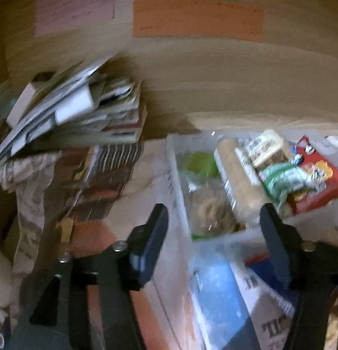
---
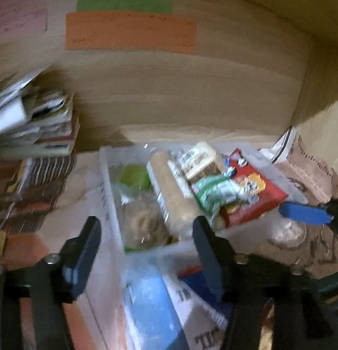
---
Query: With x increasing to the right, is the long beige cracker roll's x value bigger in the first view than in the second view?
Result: yes
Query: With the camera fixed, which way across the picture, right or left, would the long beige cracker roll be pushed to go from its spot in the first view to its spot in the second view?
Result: left
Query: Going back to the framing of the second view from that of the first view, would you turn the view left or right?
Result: right
